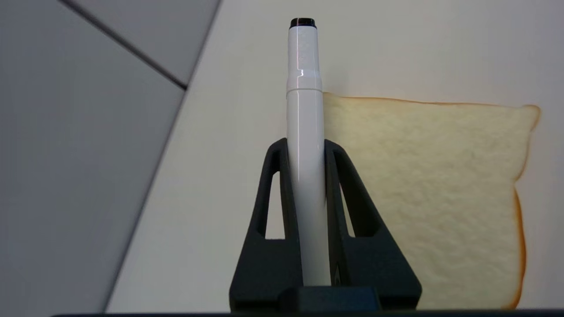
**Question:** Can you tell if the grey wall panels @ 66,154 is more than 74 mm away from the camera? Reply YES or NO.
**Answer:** YES

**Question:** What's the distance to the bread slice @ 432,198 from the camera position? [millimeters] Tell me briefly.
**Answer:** Along the camera's viewing axis, the bread slice @ 432,198 is 140 mm out.

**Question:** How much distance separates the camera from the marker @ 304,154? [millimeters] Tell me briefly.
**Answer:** In this image, the depth of the marker @ 304,154 is roughly 121 mm.

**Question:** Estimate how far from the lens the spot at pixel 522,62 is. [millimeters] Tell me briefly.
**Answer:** The distance from the camera to the spot at pixel 522,62 is 159 mm.

